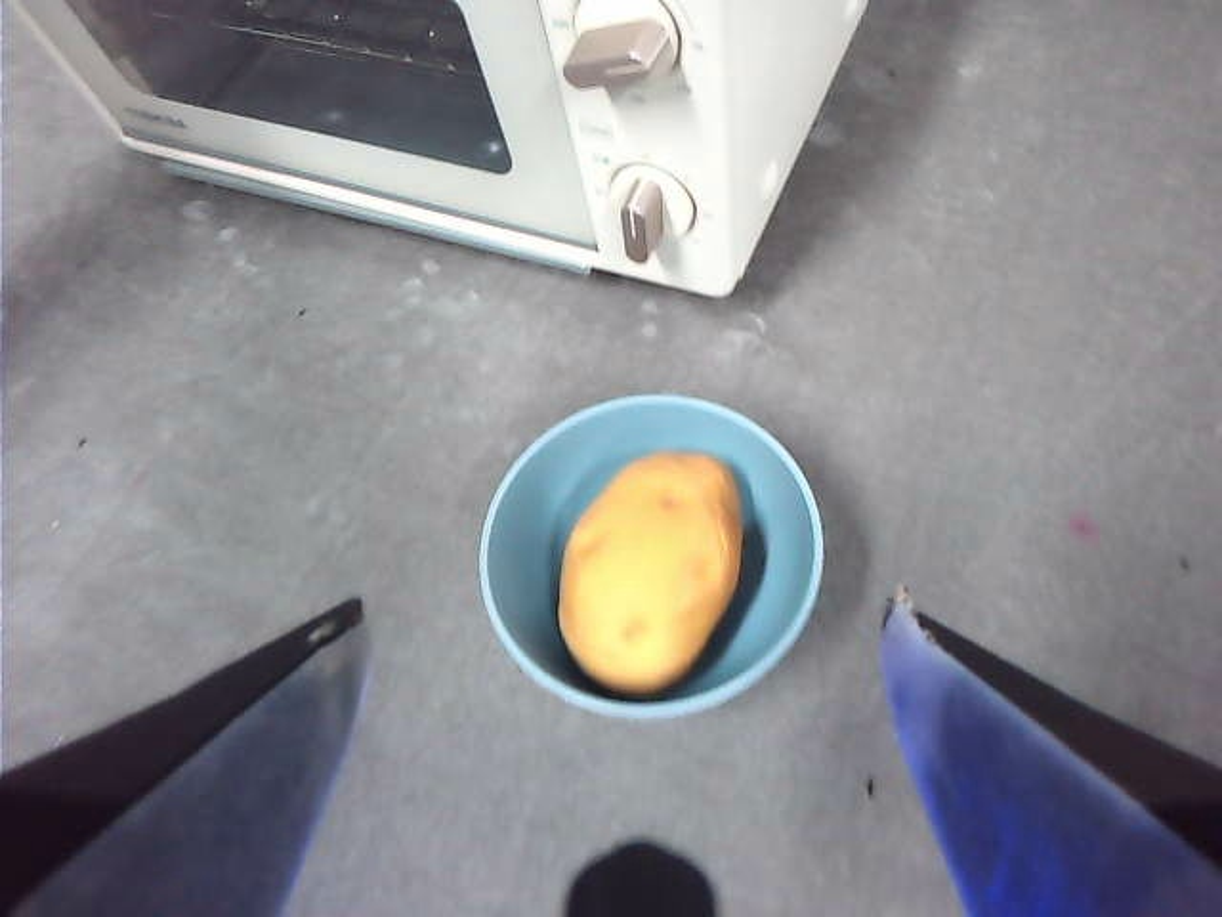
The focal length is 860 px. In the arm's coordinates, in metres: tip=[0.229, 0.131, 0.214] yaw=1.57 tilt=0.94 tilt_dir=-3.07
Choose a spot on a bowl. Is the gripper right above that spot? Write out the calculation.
Bowl: at (526, 551)
Going straight down, the gripper lands at: (676, 836)
Error right in the image ≈ -0.053 m
Error up in the image ≈ 0.096 m
Image right, in the arm's axes = (cos(yaw), sin(yaw)) = (cos(1.57), sin(1.57)) = (0.001, 1.000)
Image up, in the arm's axes = (-sin(yaw), cos(yaw)) = (-1.000, 0.001)
Move = error right × image right + error up × image up = -0.053 × (0.001, 1.000) + 0.096 × (-1.000, 0.001) = (-0.096, -0.053) m
Target = tip + move = (0.229, 0.131) + (-0.096, -0.053) = (0.133, 0.078) m
Length of the move = √((-0.096)² + (-0.053)²) = 0.110 m
Lined up (within 0.02 m)? 0.110 ≥ 0.02, so no
